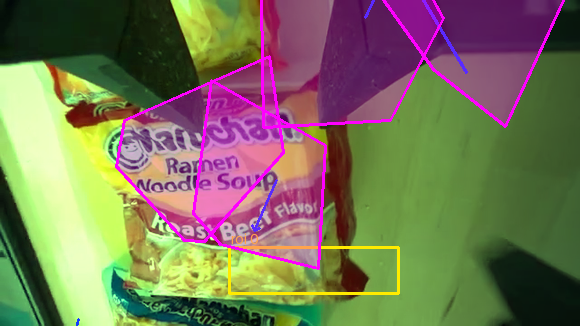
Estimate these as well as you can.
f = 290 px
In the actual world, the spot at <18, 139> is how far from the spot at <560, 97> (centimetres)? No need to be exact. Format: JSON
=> {"estimate_cm": 46}
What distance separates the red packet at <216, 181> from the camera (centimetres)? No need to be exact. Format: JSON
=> {"estimate_cm": 13}
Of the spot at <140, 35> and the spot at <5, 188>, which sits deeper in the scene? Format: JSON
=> {"estimate": "spot at <5, 188>"}
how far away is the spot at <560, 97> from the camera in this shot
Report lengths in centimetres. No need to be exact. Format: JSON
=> {"estimate_cm": 17}
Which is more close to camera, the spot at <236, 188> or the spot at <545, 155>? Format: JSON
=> {"estimate": "spot at <236, 188>"}
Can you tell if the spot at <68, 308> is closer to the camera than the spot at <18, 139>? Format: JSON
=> {"estimate": false}
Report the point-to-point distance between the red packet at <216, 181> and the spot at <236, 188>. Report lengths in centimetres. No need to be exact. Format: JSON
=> {"estimate_cm": 1}
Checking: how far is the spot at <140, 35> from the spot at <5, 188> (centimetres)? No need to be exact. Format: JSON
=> {"estimate_cm": 41}
